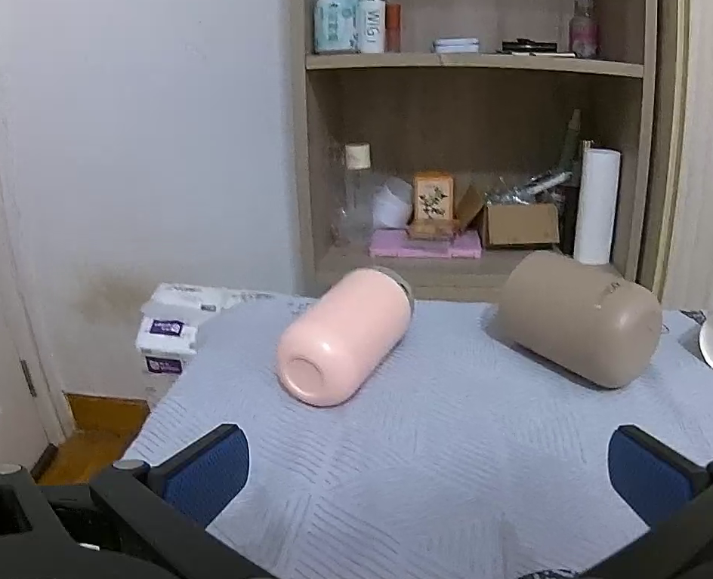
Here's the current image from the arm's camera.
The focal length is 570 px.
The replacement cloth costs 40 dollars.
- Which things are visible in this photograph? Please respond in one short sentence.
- The view includes two rounded containers lying on a cloth-covered surface, a shelf of assorted household items, white packages and two dark gripper parts.
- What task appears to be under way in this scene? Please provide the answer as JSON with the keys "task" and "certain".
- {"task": "possibly picking up or standing up the containers lying on their sides", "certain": false}
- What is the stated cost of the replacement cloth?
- 40 dollars
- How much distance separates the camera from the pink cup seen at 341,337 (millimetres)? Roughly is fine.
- about 352 millimeters
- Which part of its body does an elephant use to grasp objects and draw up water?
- Its trunk
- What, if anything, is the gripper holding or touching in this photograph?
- The gripper does not appear to be holding any object.
